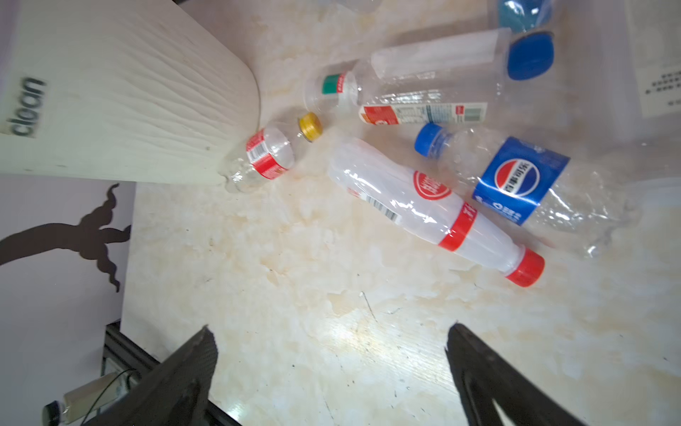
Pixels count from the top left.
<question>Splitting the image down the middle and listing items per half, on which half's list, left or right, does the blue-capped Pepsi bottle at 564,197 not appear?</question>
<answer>left</answer>
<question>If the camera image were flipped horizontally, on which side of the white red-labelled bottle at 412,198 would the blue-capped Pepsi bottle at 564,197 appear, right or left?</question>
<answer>left</answer>
